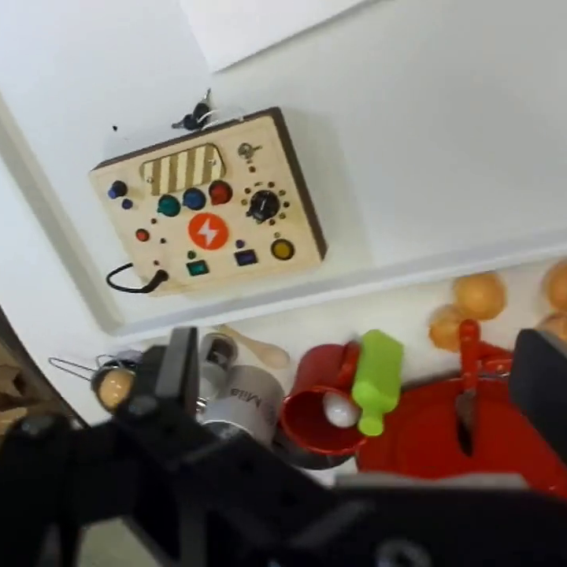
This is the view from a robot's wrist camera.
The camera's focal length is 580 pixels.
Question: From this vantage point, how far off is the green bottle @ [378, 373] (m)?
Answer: That's 0.542 m.

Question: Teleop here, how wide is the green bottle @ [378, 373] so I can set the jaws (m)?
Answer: Approximately 0.045 m.

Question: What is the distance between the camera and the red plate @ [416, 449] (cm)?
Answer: Around 55.8 cm.

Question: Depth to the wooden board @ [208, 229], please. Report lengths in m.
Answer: Close to 0.553 m.

